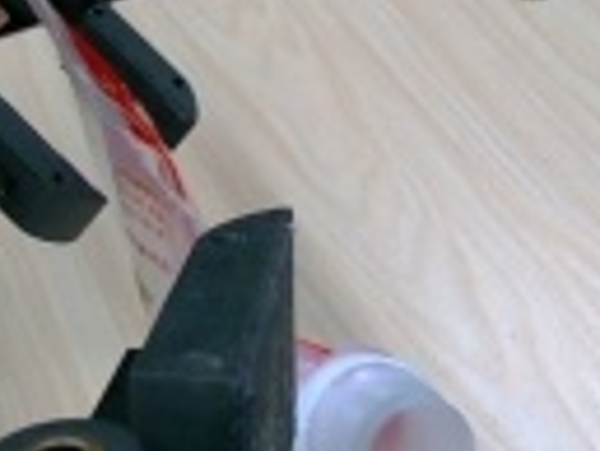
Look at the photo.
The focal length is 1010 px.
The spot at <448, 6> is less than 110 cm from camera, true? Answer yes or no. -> Yes
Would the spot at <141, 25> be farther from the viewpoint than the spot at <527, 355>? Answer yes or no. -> Yes
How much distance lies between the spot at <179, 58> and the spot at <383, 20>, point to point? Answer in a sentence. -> In the real scene, the spot at <179, 58> and the spot at <383, 20> are separated by 10.2 cm, point to point.
